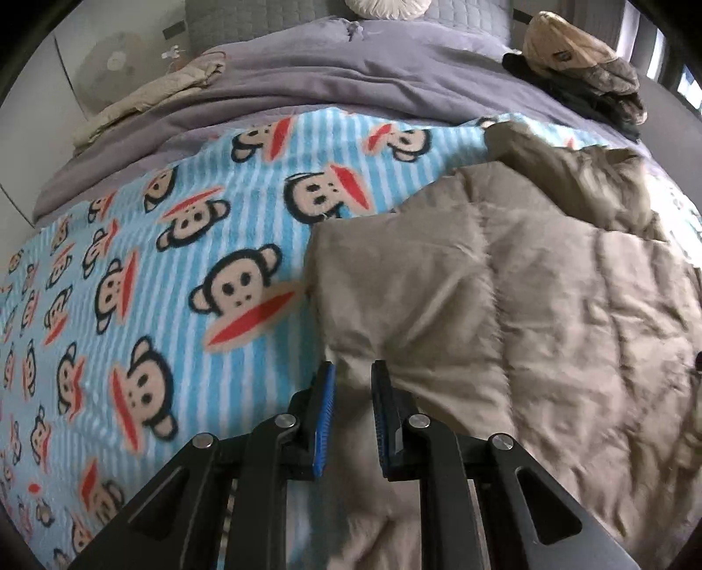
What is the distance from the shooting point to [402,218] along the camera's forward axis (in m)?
0.146

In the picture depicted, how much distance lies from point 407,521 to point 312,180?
0.804 ft

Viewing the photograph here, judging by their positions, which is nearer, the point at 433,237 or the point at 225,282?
the point at 433,237

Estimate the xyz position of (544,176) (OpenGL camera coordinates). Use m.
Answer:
(0.155, 0.100, -0.164)

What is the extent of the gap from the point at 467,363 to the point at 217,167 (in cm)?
28.0

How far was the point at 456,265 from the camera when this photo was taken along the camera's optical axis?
129 millimetres

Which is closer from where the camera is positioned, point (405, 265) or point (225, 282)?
point (405, 265)

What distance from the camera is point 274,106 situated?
30.4 centimetres

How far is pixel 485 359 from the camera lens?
0.112 meters

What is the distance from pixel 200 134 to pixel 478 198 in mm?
369

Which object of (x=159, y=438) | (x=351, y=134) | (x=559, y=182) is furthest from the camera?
(x=351, y=134)

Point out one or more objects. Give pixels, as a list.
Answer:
- window strip (656, 55)

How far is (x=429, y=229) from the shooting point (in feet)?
0.455

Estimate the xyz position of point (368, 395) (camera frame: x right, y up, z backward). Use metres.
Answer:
(0.007, -0.045, -0.121)

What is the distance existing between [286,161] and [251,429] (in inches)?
9.01

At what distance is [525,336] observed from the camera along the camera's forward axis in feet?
0.375

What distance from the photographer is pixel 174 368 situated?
0.148 m

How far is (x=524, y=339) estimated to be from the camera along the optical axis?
0.114m
